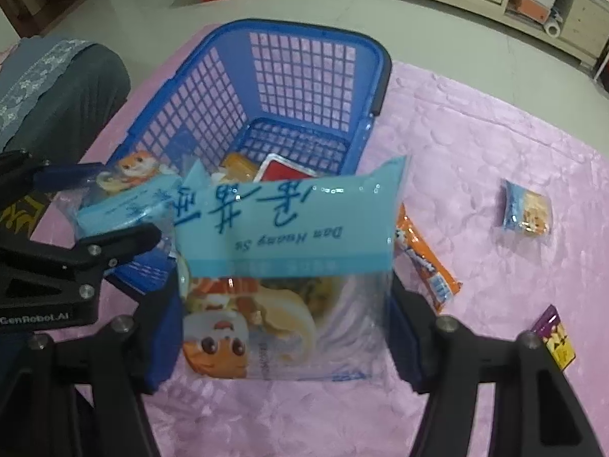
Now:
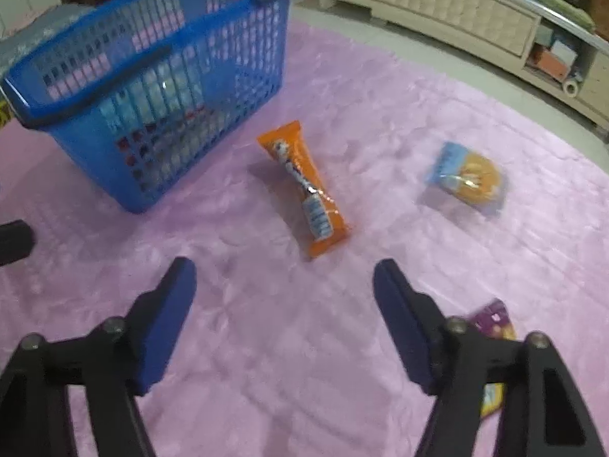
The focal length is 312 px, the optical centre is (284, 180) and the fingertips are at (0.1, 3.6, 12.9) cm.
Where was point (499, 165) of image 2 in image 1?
[543, 193]
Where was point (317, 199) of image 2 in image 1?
[439, 276]
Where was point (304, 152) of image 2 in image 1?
[419, 236]
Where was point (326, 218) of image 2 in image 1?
[448, 288]
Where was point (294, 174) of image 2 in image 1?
[417, 259]
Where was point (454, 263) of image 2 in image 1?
[523, 287]
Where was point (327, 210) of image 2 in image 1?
[448, 283]
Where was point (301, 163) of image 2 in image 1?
[421, 248]
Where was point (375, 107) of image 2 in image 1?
[443, 152]
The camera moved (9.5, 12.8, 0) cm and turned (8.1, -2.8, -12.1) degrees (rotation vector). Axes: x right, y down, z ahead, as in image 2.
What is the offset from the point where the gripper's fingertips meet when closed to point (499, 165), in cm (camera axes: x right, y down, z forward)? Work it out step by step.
Same point in image 1: (543, 193)
Lens distortion: too large to triangulate
Depth ≈ 25.9 cm
Right of the camera ≈ 21.5 cm
Down from the camera ≈ -1.5 cm
From the fingertips = (right, down, depth) - fingertips = (21.5, -1.5, 25.9) - (0.1, 3.6, 12.9) = (21.4, -5.1, 13.0) cm
If I closed now, would that point be between the fingertips? no
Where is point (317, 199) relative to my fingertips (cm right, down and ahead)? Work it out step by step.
Same point in image 1: (439, 276)
Lens distortion: too large to triangulate
Depth ≈ 21.8 cm
Right of the camera = (x - centre x) × depth / focal length = (317 - 284) × 21.8 / 312 = 2.3 cm
Down from the camera = (y - centre y) × depth / focal length = (199 - 180) × 21.8 / 312 = 1.3 cm
From the fingertips = (right, down, depth) - fingertips = (2.3, 1.3, 21.8) - (0.1, 3.6, 12.9) = (2.2, -2.3, 8.9) cm
If I closed now, would that point be between the fingertips? no
